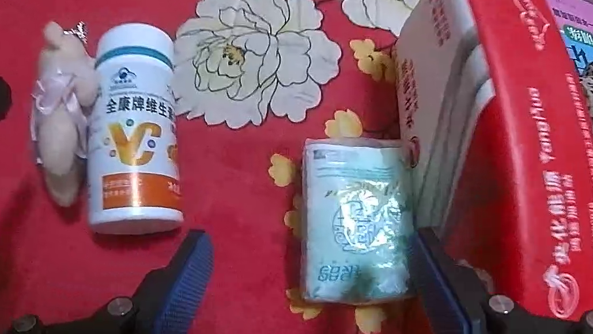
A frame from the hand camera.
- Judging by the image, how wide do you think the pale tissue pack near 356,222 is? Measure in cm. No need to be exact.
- 5cm
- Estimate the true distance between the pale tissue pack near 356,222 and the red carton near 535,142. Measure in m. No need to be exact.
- 0.08m
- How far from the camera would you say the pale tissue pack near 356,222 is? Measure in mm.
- 153mm
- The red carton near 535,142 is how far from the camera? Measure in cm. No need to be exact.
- 11cm
